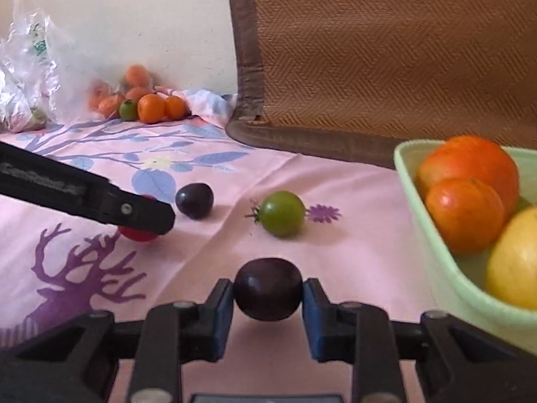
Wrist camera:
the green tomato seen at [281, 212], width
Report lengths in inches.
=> 1.1 inches
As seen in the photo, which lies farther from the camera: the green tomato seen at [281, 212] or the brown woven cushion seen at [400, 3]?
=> The brown woven cushion
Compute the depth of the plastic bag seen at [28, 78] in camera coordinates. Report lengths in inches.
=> 18.6 inches
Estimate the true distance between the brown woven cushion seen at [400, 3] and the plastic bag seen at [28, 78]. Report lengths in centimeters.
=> 50.0 centimeters
